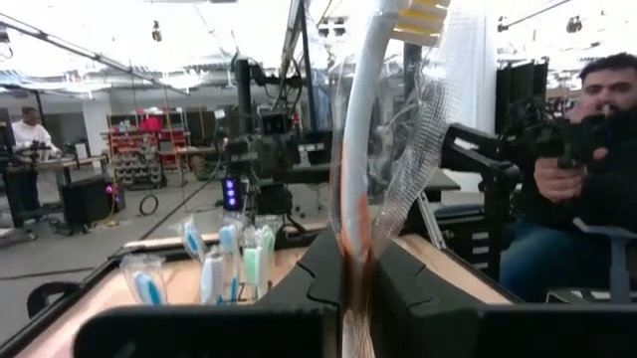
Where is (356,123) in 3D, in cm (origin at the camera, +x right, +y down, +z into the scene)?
(0.9, -1.5, 8.4)

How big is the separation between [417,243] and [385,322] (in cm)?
70.6

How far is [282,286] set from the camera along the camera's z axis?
0.065 m

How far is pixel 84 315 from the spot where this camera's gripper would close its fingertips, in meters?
0.635

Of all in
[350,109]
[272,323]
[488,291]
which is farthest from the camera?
[488,291]

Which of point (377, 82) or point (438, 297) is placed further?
point (377, 82)

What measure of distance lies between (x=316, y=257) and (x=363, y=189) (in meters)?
0.022

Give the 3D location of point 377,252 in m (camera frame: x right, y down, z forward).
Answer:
(0.015, 0.018, 0.083)

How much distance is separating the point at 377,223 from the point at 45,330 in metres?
0.667

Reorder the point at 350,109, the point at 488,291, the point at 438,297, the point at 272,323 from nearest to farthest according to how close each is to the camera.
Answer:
the point at 272,323
the point at 438,297
the point at 350,109
the point at 488,291

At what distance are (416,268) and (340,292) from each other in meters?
0.020

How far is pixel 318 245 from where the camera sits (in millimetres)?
88

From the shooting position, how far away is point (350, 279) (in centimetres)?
8.6

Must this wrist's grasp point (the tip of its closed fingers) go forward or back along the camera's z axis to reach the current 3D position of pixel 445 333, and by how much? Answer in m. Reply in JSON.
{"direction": "back", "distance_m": 0.064}

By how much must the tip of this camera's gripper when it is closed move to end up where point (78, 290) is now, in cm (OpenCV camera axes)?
(-47.0, 18.7, 49.3)

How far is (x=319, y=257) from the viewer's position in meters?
0.080

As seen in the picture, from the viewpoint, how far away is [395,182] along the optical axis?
9.0 centimetres

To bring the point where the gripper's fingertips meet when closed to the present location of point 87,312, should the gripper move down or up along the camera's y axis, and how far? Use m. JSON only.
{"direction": "down", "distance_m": 0.208}

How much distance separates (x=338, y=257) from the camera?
0.080 m

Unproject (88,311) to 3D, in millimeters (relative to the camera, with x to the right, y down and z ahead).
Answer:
(-407, 227, 556)

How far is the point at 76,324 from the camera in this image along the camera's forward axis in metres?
0.521

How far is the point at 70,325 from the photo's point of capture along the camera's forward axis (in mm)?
522

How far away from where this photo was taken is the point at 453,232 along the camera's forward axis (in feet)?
2.684

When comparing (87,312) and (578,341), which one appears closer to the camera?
(578,341)
